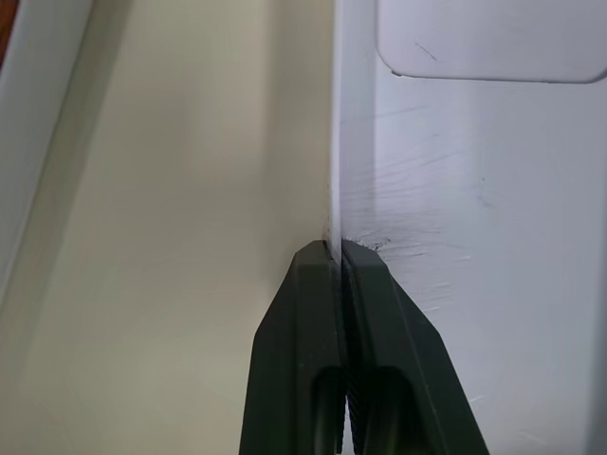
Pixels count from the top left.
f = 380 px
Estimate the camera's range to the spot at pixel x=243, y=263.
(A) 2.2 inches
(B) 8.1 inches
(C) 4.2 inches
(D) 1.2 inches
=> (C) 4.2 inches
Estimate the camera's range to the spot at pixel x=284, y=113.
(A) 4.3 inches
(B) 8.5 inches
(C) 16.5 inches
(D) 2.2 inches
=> (A) 4.3 inches
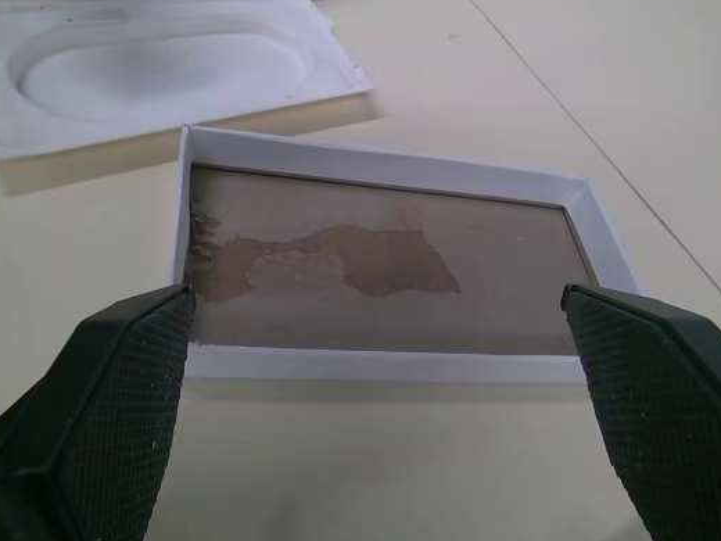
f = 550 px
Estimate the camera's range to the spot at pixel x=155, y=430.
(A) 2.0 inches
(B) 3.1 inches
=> (B) 3.1 inches
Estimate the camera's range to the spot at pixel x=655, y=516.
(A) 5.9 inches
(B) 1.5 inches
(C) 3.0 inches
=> (C) 3.0 inches
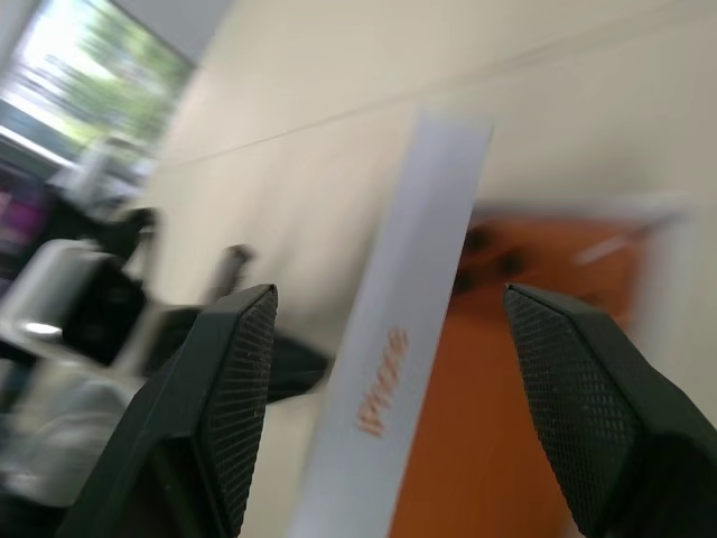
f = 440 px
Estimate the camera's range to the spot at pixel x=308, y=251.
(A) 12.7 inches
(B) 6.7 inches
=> (A) 12.7 inches
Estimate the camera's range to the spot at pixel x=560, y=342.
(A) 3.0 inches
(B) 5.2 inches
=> (A) 3.0 inches
